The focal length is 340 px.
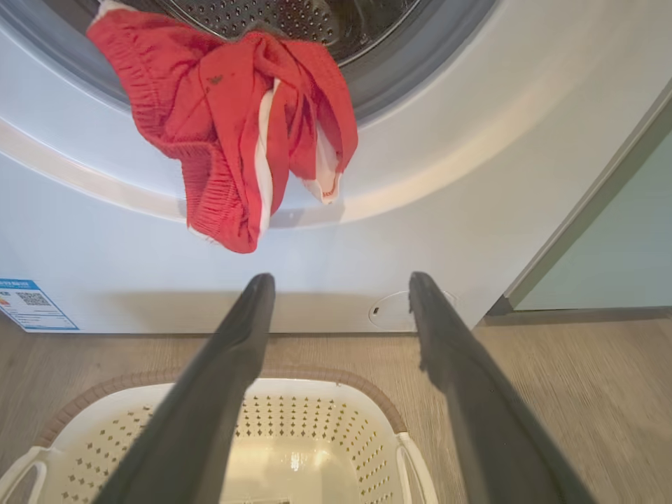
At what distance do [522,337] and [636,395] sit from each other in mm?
184

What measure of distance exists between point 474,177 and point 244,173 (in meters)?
0.18

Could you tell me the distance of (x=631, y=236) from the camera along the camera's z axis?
0.35 m

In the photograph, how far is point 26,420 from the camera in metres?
0.41

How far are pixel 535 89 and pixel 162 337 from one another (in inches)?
19.80

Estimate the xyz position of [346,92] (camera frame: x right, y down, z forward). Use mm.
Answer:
(6, -103, 218)

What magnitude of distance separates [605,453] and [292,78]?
0.58 meters

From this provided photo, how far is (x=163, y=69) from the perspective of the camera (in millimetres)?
208

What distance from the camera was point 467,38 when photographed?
212 millimetres

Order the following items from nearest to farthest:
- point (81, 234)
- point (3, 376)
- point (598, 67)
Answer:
point (598, 67), point (81, 234), point (3, 376)

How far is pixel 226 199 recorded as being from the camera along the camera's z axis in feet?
0.72

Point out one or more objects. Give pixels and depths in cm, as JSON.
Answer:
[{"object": "clothes", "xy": [242, 127], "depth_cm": 21.1}]

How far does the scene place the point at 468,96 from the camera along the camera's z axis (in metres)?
0.24

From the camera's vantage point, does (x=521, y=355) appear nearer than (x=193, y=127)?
No

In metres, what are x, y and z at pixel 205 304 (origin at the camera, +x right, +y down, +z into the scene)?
(-0.149, 0.060, 0.400)

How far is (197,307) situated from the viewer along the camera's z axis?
40.4 cm

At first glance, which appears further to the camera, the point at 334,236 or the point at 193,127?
the point at 334,236

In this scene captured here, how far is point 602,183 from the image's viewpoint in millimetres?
300
